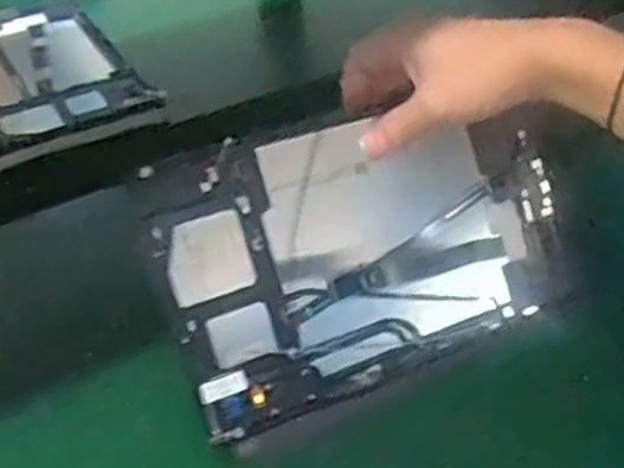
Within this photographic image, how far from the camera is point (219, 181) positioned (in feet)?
1.455

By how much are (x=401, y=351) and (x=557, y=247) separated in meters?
0.124

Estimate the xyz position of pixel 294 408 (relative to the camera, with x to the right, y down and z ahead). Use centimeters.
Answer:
(-0.9, 9.5, 45.8)

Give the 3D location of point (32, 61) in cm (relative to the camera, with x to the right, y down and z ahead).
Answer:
(-24.2, -15.2, 76.7)

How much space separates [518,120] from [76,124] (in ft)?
1.205

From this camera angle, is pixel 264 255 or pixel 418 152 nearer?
pixel 264 255

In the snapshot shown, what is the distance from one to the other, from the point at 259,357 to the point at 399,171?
0.234 metres

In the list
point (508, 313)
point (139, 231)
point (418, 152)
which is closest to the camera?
point (139, 231)

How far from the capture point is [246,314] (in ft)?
1.485

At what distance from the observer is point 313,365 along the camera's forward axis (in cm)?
46.4

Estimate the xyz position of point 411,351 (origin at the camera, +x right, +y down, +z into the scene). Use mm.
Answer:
(59, 69, 480)

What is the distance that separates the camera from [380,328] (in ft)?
1.558

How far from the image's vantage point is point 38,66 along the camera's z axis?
75.1 centimetres

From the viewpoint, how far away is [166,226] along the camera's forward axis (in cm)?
43.7

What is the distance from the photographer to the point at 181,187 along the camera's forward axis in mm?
439

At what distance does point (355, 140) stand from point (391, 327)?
11.1 cm

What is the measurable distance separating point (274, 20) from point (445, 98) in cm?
68.1

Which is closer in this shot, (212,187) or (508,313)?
(212,187)

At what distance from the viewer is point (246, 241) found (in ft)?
1.476

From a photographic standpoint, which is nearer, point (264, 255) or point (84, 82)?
point (264, 255)

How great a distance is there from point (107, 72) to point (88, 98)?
1.64 inches

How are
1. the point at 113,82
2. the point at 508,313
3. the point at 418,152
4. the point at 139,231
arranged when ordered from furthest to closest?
the point at 113,82 > the point at 418,152 > the point at 508,313 > the point at 139,231

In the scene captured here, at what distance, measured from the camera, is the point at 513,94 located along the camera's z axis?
16.55 inches
